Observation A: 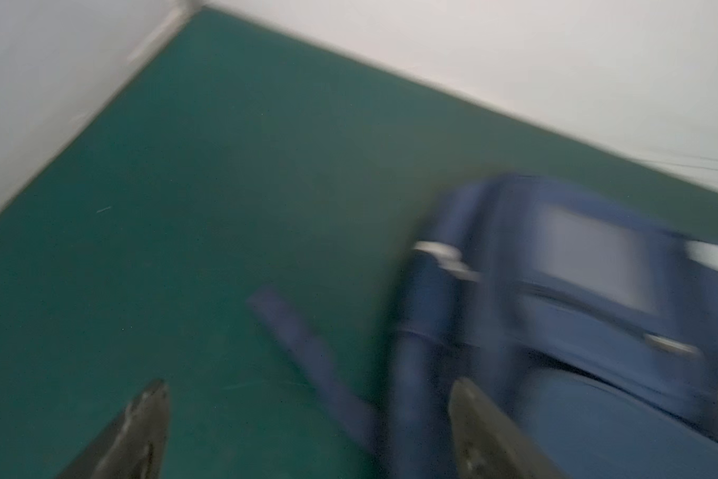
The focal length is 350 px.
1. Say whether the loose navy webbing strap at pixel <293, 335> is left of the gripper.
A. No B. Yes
B
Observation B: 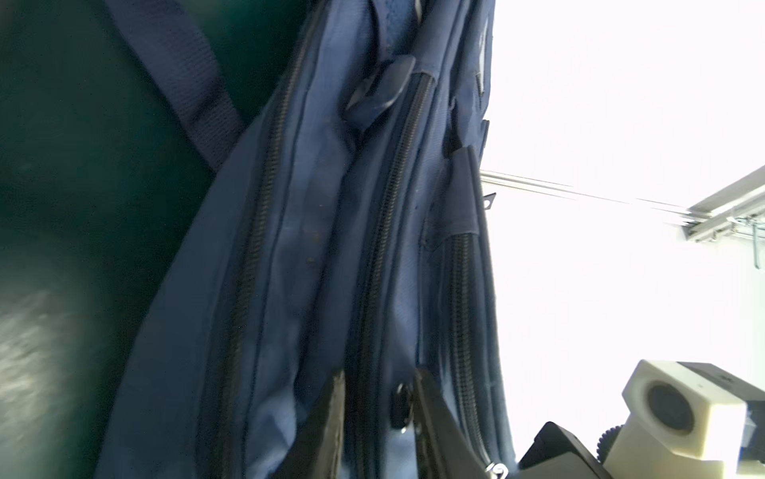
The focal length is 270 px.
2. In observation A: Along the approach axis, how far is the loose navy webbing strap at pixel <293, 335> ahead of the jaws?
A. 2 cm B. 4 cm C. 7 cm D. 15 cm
D
